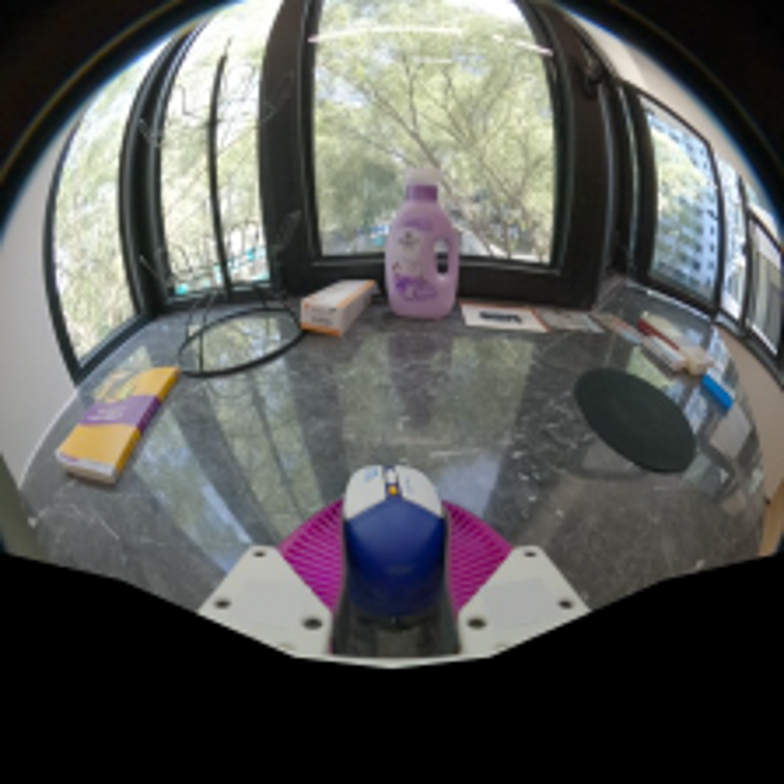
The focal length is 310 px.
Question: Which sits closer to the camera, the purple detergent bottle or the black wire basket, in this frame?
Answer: purple detergent bottle

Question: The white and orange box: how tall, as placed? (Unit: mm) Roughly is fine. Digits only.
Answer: 55

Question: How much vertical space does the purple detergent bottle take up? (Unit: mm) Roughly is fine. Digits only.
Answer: 253

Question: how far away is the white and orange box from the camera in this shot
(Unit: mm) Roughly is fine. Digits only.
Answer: 467

